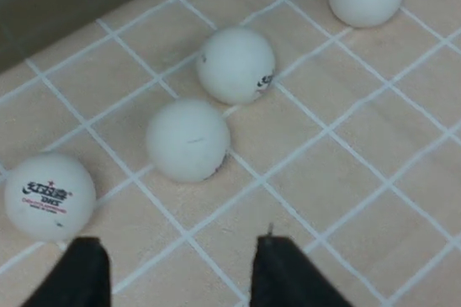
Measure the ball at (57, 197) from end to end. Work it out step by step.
Actual size ≈ 3.8 cm
Opposite edges: (4, 197), (95, 197)
Apparent size = 95 − 4 = 91 px
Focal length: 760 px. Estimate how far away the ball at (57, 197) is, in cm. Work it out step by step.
Depth = focal length × actual size ÷ apparent size = 760 × 3.8 ÷ 91 = 31.7 cm
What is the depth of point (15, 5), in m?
0.343
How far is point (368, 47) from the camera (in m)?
0.420
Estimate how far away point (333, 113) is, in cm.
39.0
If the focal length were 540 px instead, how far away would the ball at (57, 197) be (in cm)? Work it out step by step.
Depth = focal length × actual size ÷ apparent size = 540 × 3.8 ÷ 91 = 22.5 cm
